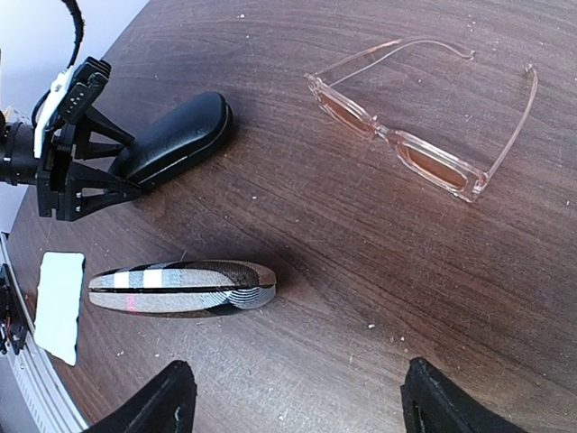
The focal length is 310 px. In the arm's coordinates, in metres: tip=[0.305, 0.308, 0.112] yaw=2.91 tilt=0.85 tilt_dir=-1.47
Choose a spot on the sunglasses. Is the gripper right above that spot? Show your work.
Sunglasses: at (433, 162)
Where the gripper would land: (354, 353)
Error right in the picture ≈ 0.063 m
Error up in the picture ≈ 0.105 m
Picture right, in the arm's axes = (cos(yaw), sin(yaw)) = (cos(2.91), sin(2.91)) = (-0.973, 0.230)
Picture up, in the arm's axes = (-sin(yaw), cos(yaw)) = (-0.230, -0.973)
Move = error right * picture right + error up * picture up = 0.063 * (-0.973, 0.230) + 0.105 * (-0.230, -0.973) = (-0.085, -0.088) m
Target = tip + move = (0.305, 0.308) + (-0.085, -0.088) = (0.220, 0.220) m
Length of the move = sqrt((-0.085)^2 + (-0.088)^2) = 0.122 m
Lined up (within 0.02 m)? 0.122 >= 0.02, so no
